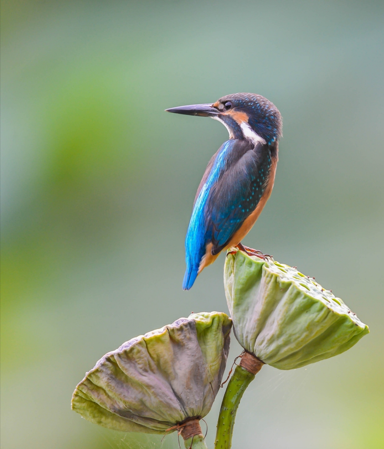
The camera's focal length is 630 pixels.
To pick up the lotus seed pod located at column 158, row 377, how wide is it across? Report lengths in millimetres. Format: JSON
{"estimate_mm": 95}
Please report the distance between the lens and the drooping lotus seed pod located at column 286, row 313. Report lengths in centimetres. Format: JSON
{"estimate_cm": 36.2}
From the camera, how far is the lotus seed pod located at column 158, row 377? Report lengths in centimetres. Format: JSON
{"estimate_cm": 36.3}
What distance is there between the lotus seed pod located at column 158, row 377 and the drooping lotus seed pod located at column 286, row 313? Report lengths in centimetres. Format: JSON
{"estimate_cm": 8.2}
